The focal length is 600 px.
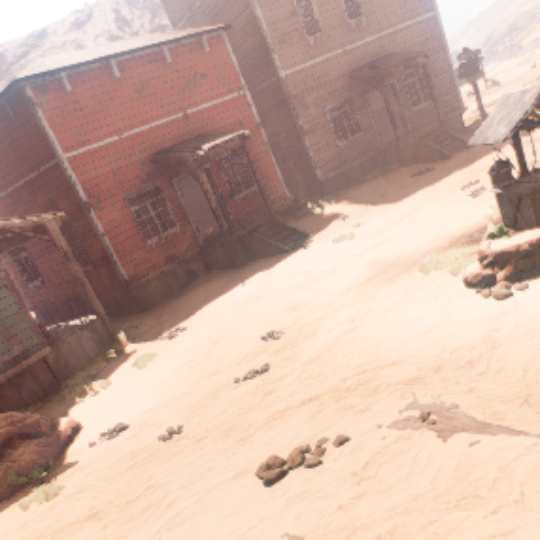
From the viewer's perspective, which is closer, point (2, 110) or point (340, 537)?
point (340, 537)

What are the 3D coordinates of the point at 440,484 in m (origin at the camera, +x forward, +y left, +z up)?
(3.20, -0.96, -1.20)

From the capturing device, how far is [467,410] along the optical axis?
6.05 metres

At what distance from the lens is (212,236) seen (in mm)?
22171

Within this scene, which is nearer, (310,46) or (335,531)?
(335,531)

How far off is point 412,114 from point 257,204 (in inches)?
341

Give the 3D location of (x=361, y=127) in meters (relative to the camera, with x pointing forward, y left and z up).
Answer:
(25.99, -3.80, 5.58)

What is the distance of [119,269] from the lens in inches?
745

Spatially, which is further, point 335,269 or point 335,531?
point 335,269

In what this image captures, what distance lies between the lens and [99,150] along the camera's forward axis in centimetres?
1915

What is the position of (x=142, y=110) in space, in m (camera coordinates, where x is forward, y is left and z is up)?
(20.39, 3.94, 4.78)

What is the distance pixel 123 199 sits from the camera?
19.4 m

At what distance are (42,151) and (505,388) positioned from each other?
16.0 metres

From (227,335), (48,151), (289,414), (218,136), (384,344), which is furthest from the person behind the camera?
(218,136)

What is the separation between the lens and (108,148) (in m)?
19.4

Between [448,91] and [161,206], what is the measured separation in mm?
14559

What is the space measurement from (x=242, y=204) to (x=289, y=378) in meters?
14.1

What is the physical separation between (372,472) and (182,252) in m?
17.2

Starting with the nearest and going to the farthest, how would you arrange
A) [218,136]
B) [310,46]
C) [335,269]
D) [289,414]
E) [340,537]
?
1. [340,537]
2. [289,414]
3. [335,269]
4. [218,136]
5. [310,46]

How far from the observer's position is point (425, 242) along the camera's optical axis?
44.0 feet

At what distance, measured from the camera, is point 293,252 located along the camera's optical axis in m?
18.6

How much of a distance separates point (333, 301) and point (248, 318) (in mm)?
2224

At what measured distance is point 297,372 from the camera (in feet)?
30.4
